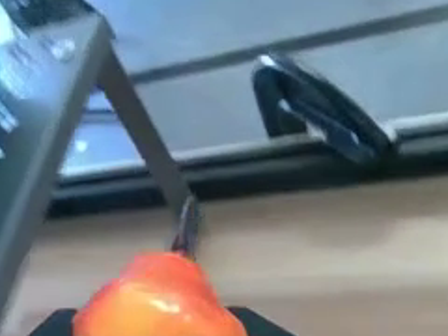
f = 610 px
Operator: How far does the surface at [420, 131] lie from the point of view of this shot, in mm?
Robot: From the viewpoint of this photo, the surface at [420, 131] is 326 millimeters away.
Operator: distance from camera to the surface at [383, 148], in mm?
Robot: The surface at [383, 148] sits 319 millimeters from the camera.
Operator: The surface at [215, 75] — depth, in mm?
Robot: Measured from the camera, the surface at [215, 75] is 1852 millimeters away.
Operator: Of the surface at [359, 282] and the surface at [8, 168], which has the smaller depth?
Robot: Checking the surface at [359, 282] against the surface at [8, 168], the one with less depth is the surface at [8, 168].
